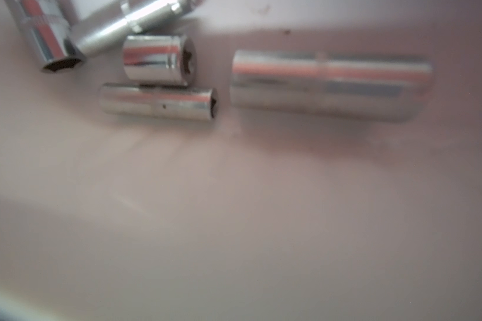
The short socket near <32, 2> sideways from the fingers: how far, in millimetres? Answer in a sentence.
With respect to the gripper tips, the lateral displacement of the short socket near <32, 2> is 67 millimetres left.
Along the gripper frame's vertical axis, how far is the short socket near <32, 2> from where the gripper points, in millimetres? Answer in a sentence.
The up/down move of the end effector in its own frame that lines it up with the short socket near <32, 2> is 99 millimetres up.
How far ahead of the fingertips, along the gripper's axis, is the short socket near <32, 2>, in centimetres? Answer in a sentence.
Projected onto the approach axis, the distance from the fingertips to the short socket near <32, 2> comes to 2.3 centimetres.
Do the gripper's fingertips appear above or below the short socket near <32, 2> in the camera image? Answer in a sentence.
The gripper's fingertips appear below the short socket near <32, 2> in the camera image.
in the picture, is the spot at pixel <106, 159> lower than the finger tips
No.
